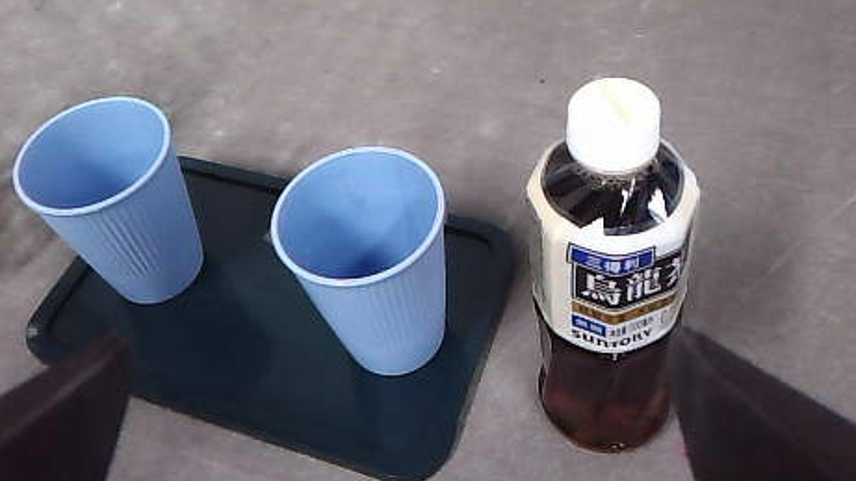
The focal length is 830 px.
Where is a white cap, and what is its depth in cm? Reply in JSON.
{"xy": [613, 117], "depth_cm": 27.8}
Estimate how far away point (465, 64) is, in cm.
61.0
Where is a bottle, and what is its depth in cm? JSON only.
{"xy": [613, 192], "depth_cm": 28.9}
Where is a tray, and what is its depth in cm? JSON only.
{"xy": [238, 353], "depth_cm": 47.1}
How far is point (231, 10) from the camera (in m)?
0.692
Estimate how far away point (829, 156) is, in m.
0.509
